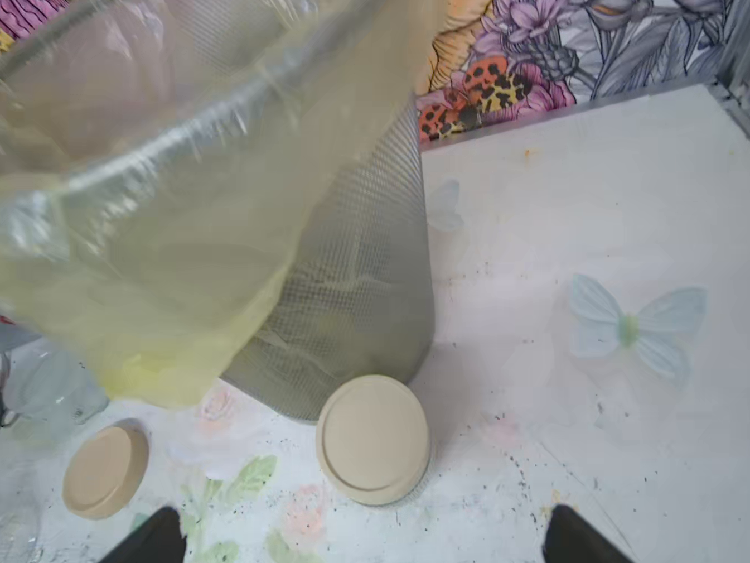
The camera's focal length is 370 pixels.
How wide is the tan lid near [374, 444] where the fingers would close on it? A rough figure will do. 3 inches
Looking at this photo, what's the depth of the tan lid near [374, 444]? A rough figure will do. 10 inches
